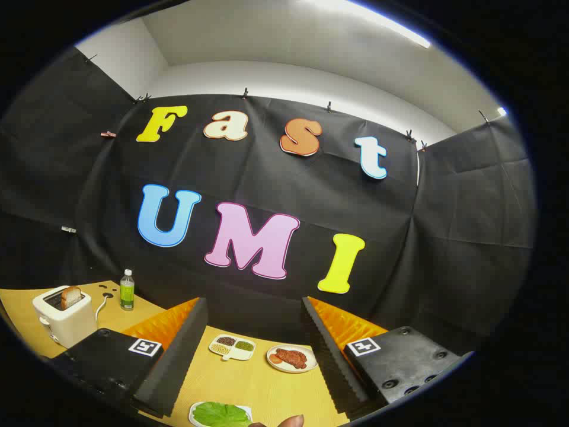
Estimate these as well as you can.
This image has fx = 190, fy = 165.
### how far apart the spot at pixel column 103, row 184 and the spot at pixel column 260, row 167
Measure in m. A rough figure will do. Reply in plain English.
The real-world distance between the spot at pixel column 103, row 184 and the spot at pixel column 260, row 167 is approximately 0.96 m.

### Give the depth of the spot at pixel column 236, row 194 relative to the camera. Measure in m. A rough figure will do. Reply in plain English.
The estimated depth of the spot at pixel column 236, row 194 from the camera is 0.81 m.

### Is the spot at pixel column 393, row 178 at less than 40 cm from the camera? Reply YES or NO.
NO.

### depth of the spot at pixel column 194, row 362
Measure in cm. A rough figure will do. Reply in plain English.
In camera coordinates, the spot at pixel column 194, row 362 has a depth of 37 cm.

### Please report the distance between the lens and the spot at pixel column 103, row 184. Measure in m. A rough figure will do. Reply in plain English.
Looking through the camera, the spot at pixel column 103, row 184 is about 0.77 m away.

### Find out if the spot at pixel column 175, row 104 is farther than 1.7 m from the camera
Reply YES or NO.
NO.

